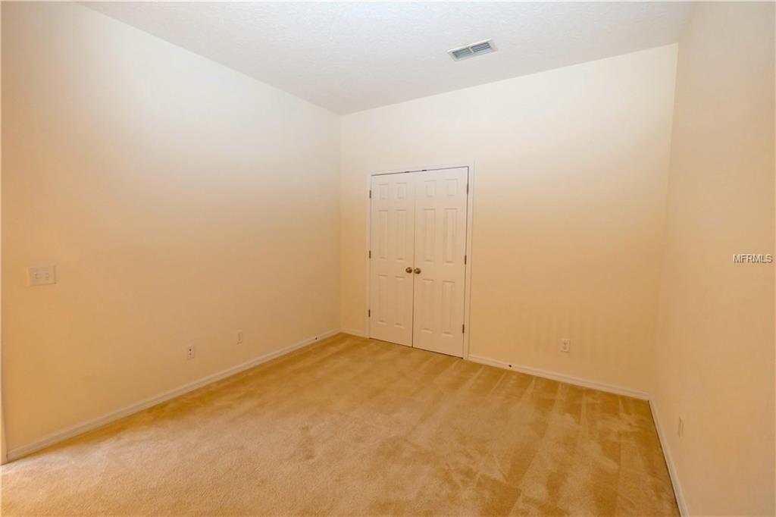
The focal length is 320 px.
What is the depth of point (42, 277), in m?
1.97
